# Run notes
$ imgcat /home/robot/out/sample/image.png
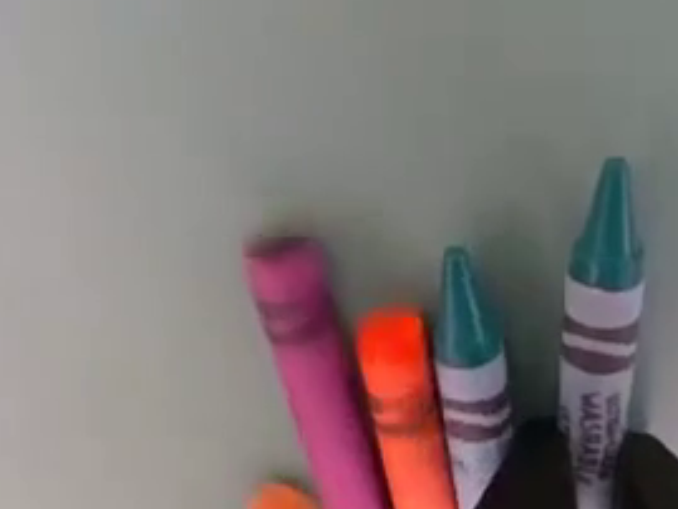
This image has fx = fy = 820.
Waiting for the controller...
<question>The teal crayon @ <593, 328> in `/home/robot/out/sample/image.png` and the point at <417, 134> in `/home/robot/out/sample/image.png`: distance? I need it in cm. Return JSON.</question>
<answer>{"value_cm": 2.7}</answer>
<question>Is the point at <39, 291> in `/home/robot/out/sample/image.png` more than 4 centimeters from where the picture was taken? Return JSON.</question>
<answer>{"value": true}</answer>
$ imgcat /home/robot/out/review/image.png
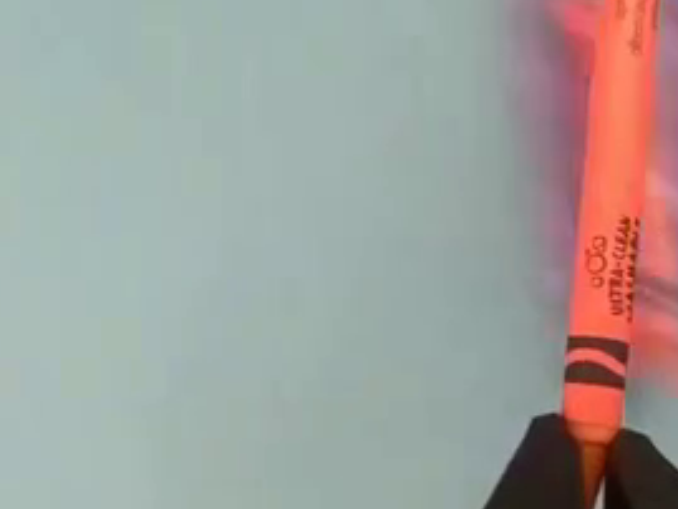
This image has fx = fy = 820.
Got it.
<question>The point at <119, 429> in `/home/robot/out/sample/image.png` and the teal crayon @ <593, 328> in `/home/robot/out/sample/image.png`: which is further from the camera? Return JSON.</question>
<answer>{"value": "point at <119, 429> in `/home/robot/out/sample/image.png`"}</answer>
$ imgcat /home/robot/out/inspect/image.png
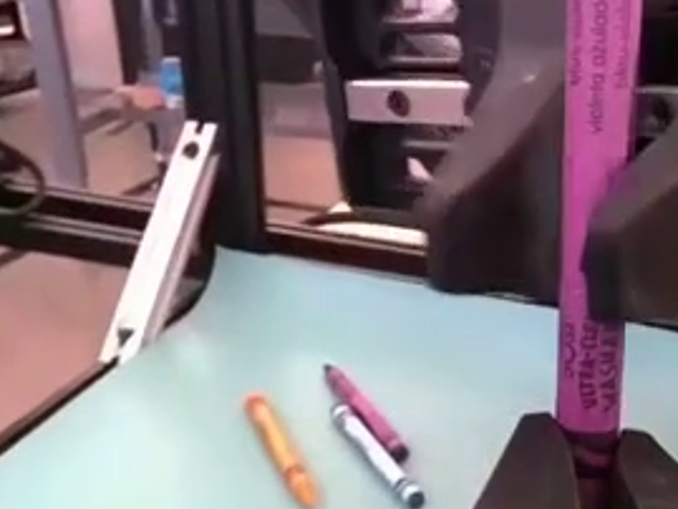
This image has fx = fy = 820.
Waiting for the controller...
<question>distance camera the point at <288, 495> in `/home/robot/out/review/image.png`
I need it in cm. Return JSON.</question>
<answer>{"value_cm": 18.7}</answer>
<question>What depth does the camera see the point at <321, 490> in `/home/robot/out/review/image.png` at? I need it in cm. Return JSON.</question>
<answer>{"value_cm": 18.5}</answer>
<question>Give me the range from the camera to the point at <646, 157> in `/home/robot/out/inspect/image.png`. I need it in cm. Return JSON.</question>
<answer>{"value_cm": 9.8}</answer>
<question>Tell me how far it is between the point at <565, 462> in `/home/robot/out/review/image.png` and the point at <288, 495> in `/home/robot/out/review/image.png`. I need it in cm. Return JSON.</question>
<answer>{"value_cm": 11.2}</answer>
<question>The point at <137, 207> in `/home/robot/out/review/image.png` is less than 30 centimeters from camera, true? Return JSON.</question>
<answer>{"value": true}</answer>
